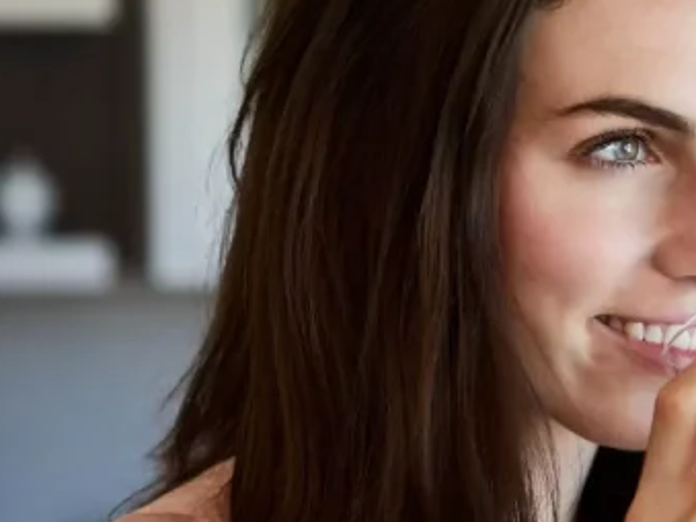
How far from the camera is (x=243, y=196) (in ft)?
3.89

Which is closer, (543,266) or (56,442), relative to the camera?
(543,266)

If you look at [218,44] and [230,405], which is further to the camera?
[218,44]

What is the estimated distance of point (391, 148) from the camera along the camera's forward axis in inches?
42.9

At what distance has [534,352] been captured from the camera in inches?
42.6

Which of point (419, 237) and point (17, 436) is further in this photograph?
point (17, 436)

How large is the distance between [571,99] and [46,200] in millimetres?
1646

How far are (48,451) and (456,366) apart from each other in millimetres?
1880

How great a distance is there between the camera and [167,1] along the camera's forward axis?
8.17 ft

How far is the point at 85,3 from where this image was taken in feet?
8.05

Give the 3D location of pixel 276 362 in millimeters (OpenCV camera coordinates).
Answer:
(-45, 64, 1109)

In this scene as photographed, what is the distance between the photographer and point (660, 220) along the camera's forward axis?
1.05 meters

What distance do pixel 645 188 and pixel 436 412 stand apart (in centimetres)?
18

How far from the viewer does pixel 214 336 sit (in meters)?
1.20

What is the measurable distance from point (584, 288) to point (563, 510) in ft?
0.82

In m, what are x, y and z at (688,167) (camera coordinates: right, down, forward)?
(0.20, -0.05, 1.05)

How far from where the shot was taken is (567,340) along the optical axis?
106cm

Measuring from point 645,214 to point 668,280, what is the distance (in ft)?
0.14

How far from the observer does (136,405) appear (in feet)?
9.47

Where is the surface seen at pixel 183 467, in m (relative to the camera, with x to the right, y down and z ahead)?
(-0.11, 0.14, 1.21)

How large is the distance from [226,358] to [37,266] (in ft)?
4.31
